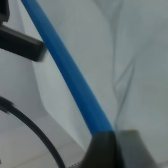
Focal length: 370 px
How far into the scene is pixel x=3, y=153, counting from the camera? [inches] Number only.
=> 51.0
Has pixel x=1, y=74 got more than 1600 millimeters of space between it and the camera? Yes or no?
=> No.
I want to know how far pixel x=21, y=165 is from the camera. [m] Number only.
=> 1.339
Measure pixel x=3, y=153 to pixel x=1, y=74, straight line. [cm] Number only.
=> 57.2
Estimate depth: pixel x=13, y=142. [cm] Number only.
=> 129.2
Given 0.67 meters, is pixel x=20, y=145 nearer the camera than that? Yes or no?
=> No.
